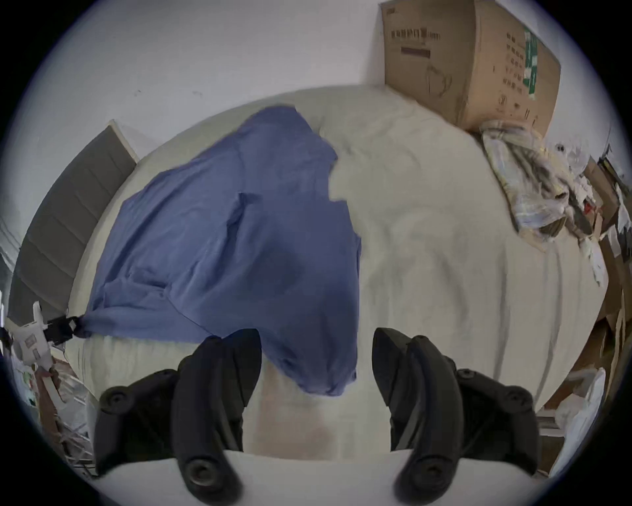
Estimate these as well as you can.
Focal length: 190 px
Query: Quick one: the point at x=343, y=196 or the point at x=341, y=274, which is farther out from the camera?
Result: point at x=343, y=196
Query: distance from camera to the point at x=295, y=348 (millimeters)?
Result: 152
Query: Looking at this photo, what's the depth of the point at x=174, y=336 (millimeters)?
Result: 167
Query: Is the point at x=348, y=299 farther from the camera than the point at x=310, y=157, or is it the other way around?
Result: point at x=310, y=157
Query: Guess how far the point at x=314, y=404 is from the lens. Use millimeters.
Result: 119
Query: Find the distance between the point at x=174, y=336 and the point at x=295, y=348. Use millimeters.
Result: 152
